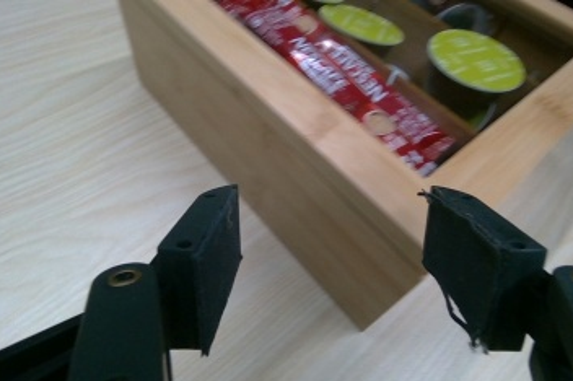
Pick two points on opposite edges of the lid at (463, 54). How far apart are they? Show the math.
Actual size ≈ 5.3 cm
Edge pixels: (432, 39), (521, 83)
Apparent size = sqrt((521 - 432)^2 + (83 - 39)^2) = 99 px
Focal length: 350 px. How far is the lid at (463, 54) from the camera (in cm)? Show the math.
Distance from the camera = focal length * actual size / apparent size = 350 * 5.3 / 99 = 18.7 cm
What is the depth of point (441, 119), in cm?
17.5
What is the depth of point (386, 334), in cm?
18.2
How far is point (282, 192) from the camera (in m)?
0.170
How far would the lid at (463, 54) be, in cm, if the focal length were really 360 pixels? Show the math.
Distance from the camera = focal length * actual size / apparent size = 360 * 5.3 / 99 = 19.3 cm
